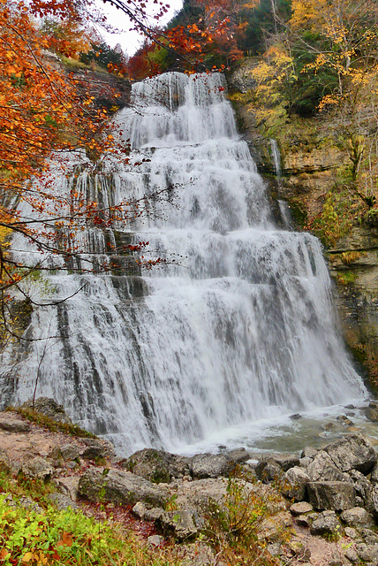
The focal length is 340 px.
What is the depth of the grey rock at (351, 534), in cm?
397.8
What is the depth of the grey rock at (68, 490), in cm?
397.1
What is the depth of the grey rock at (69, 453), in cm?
513.3
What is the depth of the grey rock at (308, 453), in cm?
663.7
